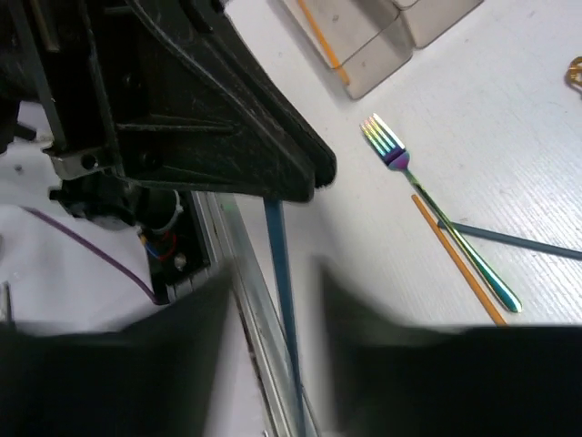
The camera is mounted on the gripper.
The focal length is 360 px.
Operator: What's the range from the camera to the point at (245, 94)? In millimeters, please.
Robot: I'd say 121 millimeters.
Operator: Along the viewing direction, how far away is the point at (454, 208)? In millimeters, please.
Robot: That's 309 millimeters.
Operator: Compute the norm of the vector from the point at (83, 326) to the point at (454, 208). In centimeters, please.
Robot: About 54.1 centimeters, straight-line.
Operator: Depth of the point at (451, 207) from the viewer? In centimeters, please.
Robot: About 31.0 centimeters from the camera.
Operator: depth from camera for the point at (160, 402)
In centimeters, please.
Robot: 7.8 centimeters from the camera.
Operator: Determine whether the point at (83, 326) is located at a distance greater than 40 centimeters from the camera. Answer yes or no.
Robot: Yes.
